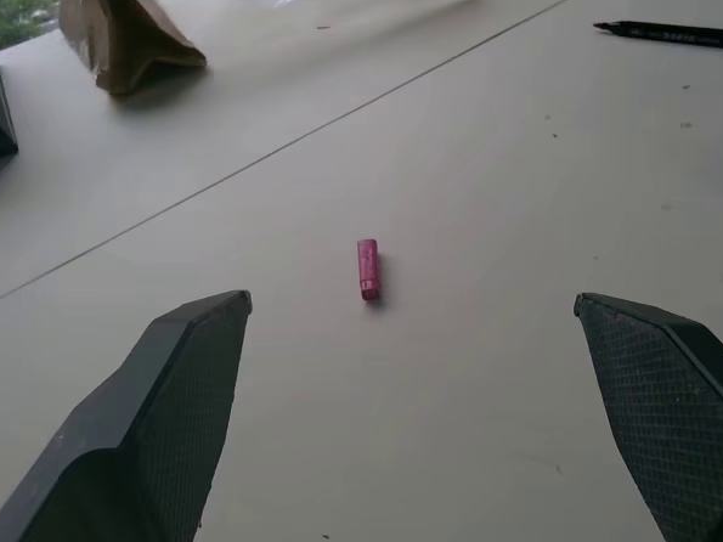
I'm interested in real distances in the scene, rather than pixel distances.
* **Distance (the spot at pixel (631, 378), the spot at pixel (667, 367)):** 11 millimetres
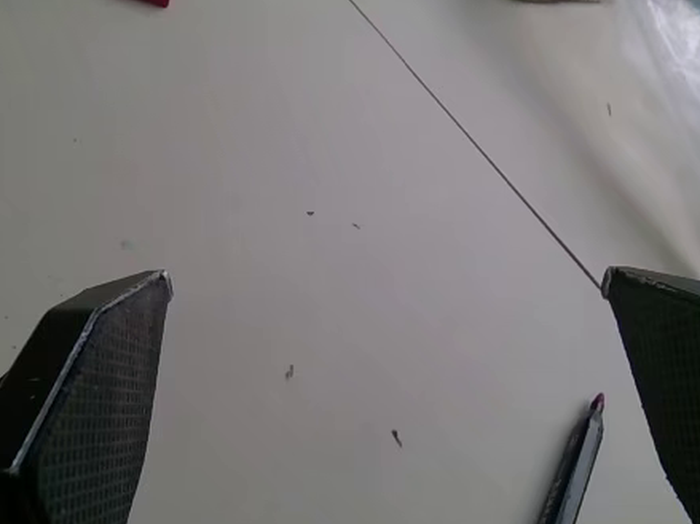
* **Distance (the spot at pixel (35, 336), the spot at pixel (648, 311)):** 82 millimetres
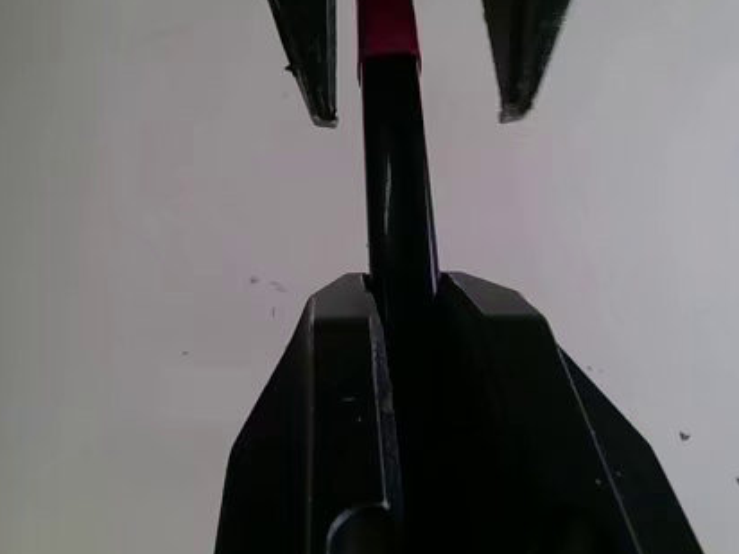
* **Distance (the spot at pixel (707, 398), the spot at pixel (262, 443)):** 187 millimetres
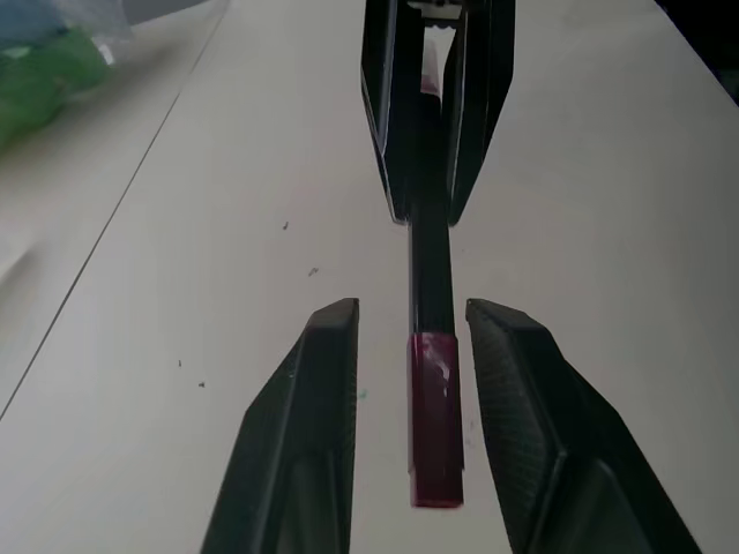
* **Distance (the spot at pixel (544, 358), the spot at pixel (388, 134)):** 67 millimetres
